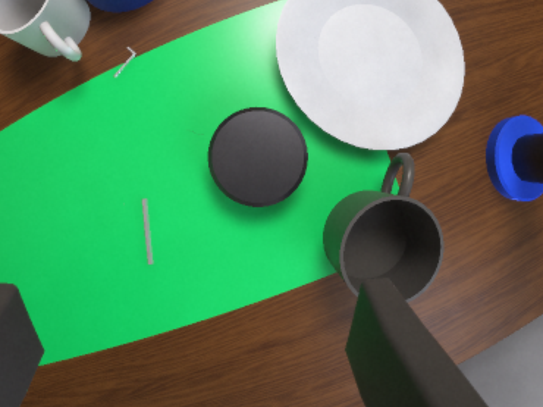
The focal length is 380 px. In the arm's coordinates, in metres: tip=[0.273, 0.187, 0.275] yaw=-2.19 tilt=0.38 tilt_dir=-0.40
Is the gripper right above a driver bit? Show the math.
Driver bit: at (147, 231)
Going straight down, the gripper lands at: (240, 208)
Offset right in the image ≈ -0.088 m
Offset up in the image ≈ -0.021 m
Image right, in the arm's axes = (cos(yaw), sin(yaw)) = (cos(-2.19), sin(-2.19)) = (-0.580, -0.814)
Image up, in the arm's axes = (-sin(yaw), cos(yaw)) = (0.814, -0.580)
Move = offset right * image right + offset up * image up = -0.088 * (-0.580, -0.814) + (-0.021) * (0.814, -0.580) = (0.034, 0.084) m
Goal = tip + move = (0.273, 0.187) + (0.034, 0.084) = (0.307, 0.271) m
Distance to move = sqrt(0.034^2 + 0.084^2) = 0.091 m
Lined up (within 0.02 m)? 0.091 >= 0.02, so no
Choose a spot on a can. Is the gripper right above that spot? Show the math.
Can: at (257, 156)
Going straight down, the gripper lands at: (240, 208)
Offset right in the image ≈ 0.016 m
Offset up in the image ≈ 0.046 m
Image right, in the arm's axes = (cos(yaw), sin(yaw)) = (cos(-2.19), sin(-2.19)) = (-0.580, -0.814)
Image up, in the arm's axes = (-sin(yaw), cos(yaw)) = (0.814, -0.580)
Move = offset right * image right + offset up * image up = 0.016 * (-0.580, -0.814) + 0.046 * (0.814, -0.580) = (0.028, -0.040) m
Goal = tip + move = (0.273, 0.187) + (0.028, -0.040) = (0.301, 0.147) m
Distance to move = sqrt(0.028^2 + (-0.040)^2) = 0.049 m
Lined up (within 0.02 m)? 0.049 >= 0.02, so no
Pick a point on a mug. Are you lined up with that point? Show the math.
Mug: at (385, 235)
Going straight down, the gripper lands at: (240, 208)
Offset right in the image ≈ 0.139 m
Offset up in the image ≈ -0.028 m
Image right, in the arm's axes = (cos(yaw), sin(yaw)) = (cos(-2.19), sin(-2.19)) = (-0.580, -0.814)
Image up, in the arm's axes = (-sin(yaw), cos(yaw)) = (0.814, -0.580)
Move = offset right * image right + offset up * image up = 0.139 * (-0.580, -0.814) + (-0.028) * (0.814, -0.580) = (-0.103, -0.097) m
Goal = tip + move = (0.273, 0.187) + (-0.103, -0.097) = (0.170, 0.090) m
Distance to move = sqrt((-0.103)^2 + (-0.097)^2) = 0.141 m
Lined up (within 0.02 m)? 0.141 >= 0.02, so no
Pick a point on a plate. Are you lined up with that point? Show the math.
Plate: at (370, 56)
Going straight down, the gripper lands at: (240, 208)
Offset right in the image ≈ 0.128 m
Offset up in the image ≈ 0.143 m
Image right, in the arm's axes = (cos(yaw), sin(yaw)) = (cos(-2.19), sin(-2.19)) = (-0.580, -0.814)
Image up, in the arm's axes = (-sin(yaw), cos(yaw)) = (0.814, -0.580)
Move = offset right * image right + offset up * image up = 0.128 * (-0.580, -0.814) + 0.143 * (0.814, -0.580) = (0.042, -0.187) m
Goal = tip + move = (0.273, 0.187) + (0.042, -0.187) = (0.315, 0.000) m
Distance to move = sqrt(0.042^2 + (-0.187)^2) = 0.192 m
Lined up (within 0.02 m)? 0.192 >= 0.02, so no
